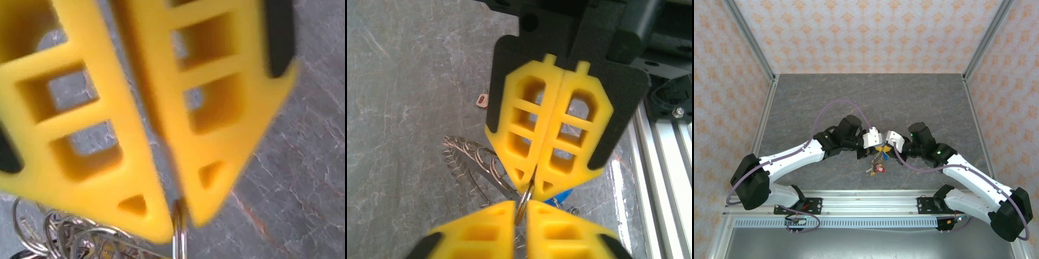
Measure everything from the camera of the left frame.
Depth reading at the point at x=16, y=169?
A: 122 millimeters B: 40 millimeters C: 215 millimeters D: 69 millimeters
D
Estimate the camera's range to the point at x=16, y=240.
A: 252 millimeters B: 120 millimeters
A
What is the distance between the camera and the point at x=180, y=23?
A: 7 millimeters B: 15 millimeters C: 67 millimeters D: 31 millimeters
C
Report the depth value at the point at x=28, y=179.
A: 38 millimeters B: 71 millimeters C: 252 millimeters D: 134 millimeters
B
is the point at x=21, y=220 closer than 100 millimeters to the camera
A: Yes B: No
B
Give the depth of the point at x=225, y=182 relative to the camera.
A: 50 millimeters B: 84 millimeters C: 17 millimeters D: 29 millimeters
B
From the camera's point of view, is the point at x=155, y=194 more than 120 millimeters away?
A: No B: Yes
A
